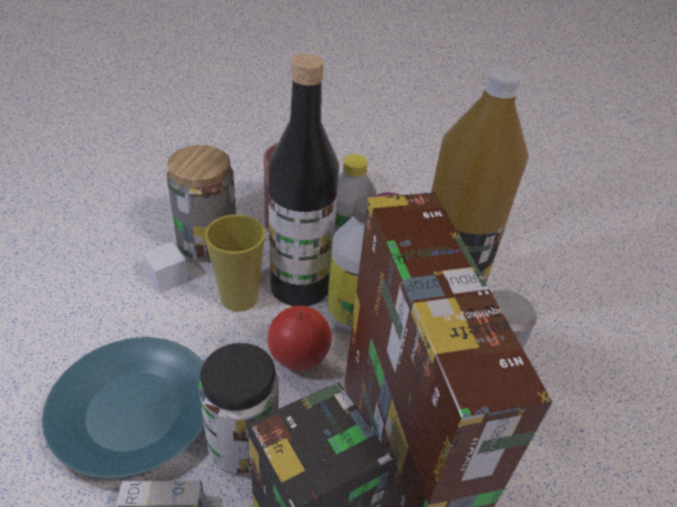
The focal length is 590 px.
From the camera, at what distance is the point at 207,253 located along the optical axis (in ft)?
2.509

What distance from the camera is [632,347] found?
0.721 m

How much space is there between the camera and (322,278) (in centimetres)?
71.6

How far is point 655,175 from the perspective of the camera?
3.324 feet

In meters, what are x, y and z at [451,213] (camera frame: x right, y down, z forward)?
(0.117, -0.041, 0.611)

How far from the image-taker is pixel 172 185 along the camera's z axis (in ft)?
2.322

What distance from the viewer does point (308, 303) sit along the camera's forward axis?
0.731m

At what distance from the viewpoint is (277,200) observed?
635 millimetres

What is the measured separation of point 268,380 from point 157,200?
0.454m

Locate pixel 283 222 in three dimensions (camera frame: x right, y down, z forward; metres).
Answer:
(-0.060, -0.034, 0.648)

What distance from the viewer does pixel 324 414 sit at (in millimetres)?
397

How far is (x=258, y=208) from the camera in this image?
2.857ft

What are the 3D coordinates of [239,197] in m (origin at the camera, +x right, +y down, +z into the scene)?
(-0.147, -0.084, 0.887)
